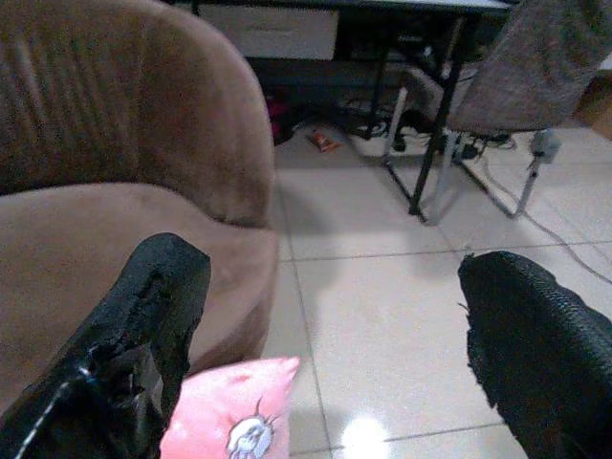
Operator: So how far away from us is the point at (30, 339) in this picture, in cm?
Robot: 51.4 centimeters.
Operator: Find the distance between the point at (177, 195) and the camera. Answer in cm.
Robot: 81.5 centimeters.
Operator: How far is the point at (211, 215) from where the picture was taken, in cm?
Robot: 76.3 centimeters.
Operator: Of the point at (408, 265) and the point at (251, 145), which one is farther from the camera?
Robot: The point at (408, 265).
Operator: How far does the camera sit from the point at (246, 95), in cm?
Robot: 67.8 centimeters.
